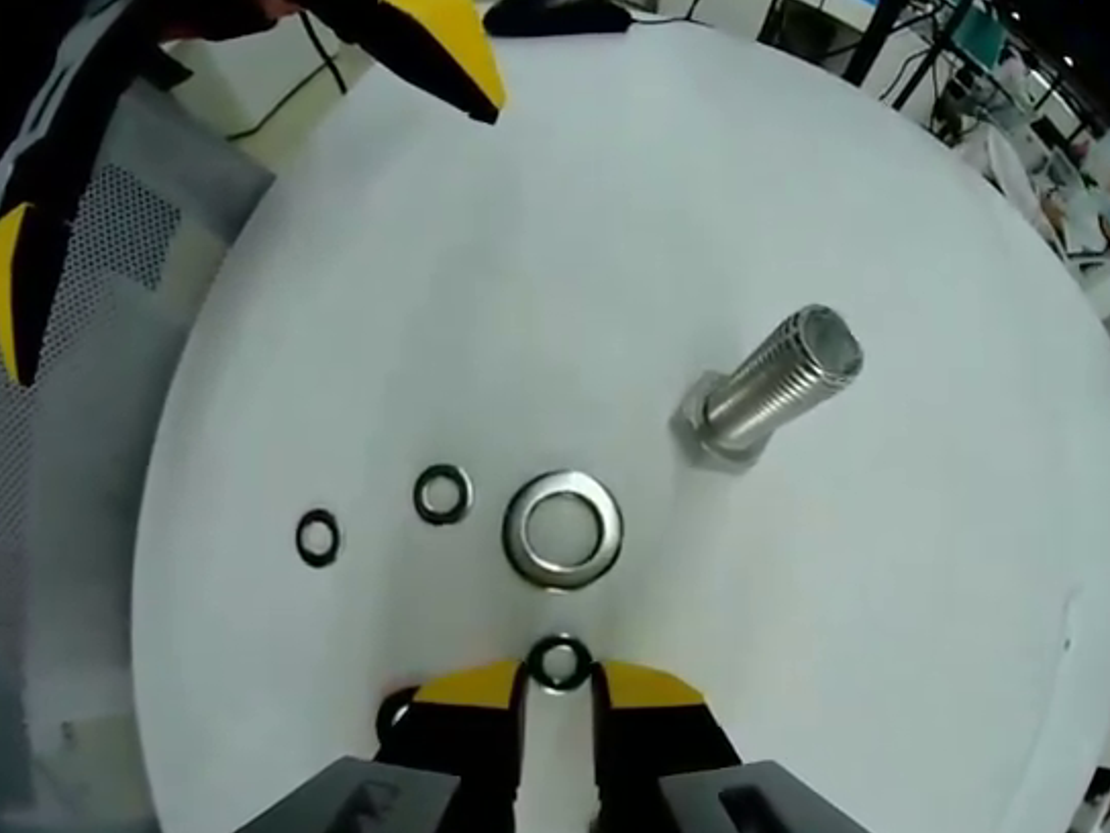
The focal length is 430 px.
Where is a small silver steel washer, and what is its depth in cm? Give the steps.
Position in the image: (572, 484)
Edges: (520, 573), (605, 488)
Span in pixels = sqrt((605 - 520)^2 + (573 - 488)^2) = 120 px
Actual span: about 3.7 cm
Depth = focal length * actual span / span in pixels = 430 * 3.7 / 120 = 13.3 cm
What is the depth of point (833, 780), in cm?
10.9
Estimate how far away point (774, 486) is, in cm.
13.2
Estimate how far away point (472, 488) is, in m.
0.133
